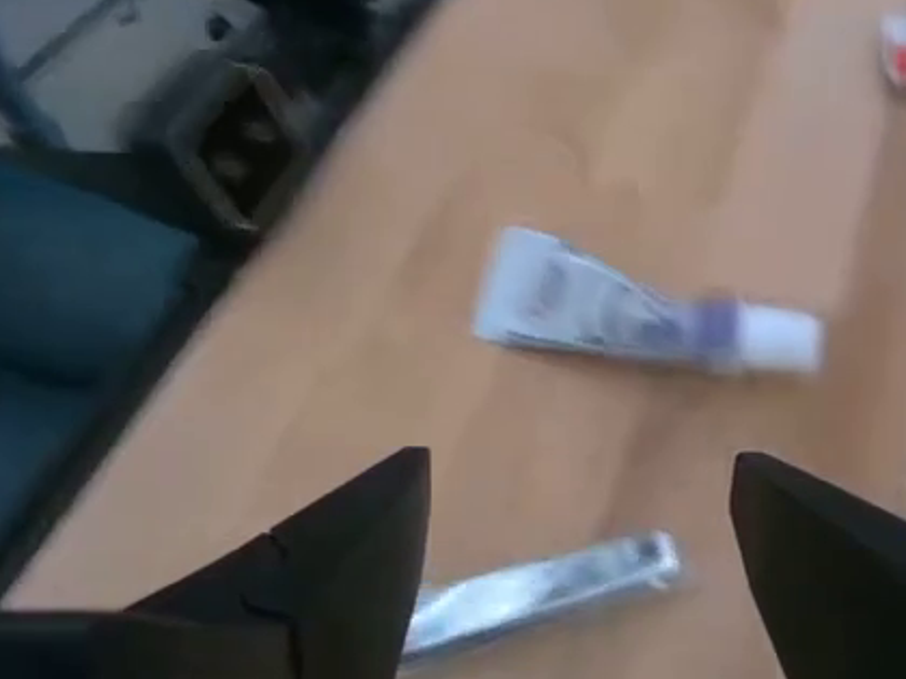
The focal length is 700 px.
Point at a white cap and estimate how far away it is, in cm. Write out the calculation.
Pixel: (777, 330)
Edges: (739, 335), (823, 342)
Apparent size = sqrt((823 - 739)^2 + (342 - 335)^2) = 84 px
Real size: about 2.3 cm
Depth = focal length * real size / apparent size = 700 * 2.3 / 84 = 19.2 cm
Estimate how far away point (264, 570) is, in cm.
6.6
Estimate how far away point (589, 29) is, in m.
0.294
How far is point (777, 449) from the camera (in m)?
0.186
